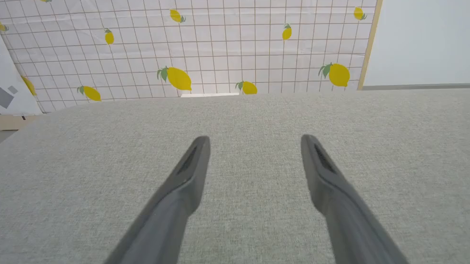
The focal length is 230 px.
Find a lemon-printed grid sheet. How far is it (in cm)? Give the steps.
Location: (211, 35)
Endpoints: (2, 37), (368, 37)
Apparent span = 368 - 2 = 366 px
Real span ≈ 126.2 cm
Distance = focal length × real span / apparent span = 230 × 126.2 / 366 = 79.3 cm
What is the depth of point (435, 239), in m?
0.15
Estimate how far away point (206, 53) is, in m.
0.82
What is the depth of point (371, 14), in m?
0.76
